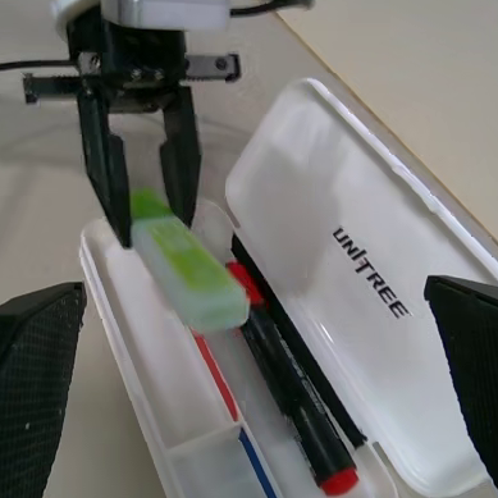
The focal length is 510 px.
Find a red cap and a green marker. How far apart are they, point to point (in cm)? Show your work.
Red cap: pixel (341, 484), depth ≈ 20.5 cm
Green marker: pixel (206, 296), depth ≈ 19.0 cm
Gap across the image ≈ 9.6 cm
Depth gap = 20.5 - 19.0 = 1.5 cm
Distance = √(gap across the image² + depth gap²) = √(9.6² + 1.5²) = 9.7 cm
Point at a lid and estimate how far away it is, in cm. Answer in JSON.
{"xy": [343, 231], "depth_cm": 24.2}
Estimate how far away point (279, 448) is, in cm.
22.4
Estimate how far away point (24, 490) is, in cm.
7.1
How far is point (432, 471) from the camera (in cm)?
20.1
